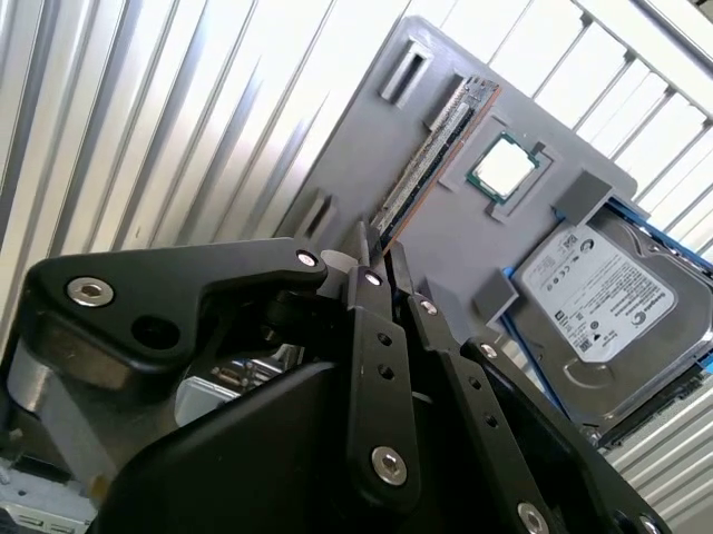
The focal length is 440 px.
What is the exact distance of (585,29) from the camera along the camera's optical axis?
273mm

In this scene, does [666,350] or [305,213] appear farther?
[305,213]

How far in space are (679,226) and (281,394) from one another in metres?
0.378

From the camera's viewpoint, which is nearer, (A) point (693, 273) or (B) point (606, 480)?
(B) point (606, 480)

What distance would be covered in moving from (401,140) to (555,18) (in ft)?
0.388

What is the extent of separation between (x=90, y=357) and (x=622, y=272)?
10.78 inches

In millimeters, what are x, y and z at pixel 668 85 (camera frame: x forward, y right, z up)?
(291, 209, 121)

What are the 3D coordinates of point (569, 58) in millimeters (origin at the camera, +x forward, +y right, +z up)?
(280, 138, 134)

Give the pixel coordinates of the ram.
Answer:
(433, 149)

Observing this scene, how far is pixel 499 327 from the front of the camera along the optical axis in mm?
328

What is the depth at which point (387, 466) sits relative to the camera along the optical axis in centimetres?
6.3

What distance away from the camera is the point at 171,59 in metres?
0.274

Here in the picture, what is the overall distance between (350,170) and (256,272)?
223mm

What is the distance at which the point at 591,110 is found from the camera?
0.296 metres

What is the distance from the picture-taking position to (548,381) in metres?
0.267

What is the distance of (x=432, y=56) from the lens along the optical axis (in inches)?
10.69

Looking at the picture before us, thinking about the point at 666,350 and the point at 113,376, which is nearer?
the point at 113,376

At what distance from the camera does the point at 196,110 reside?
0.289m
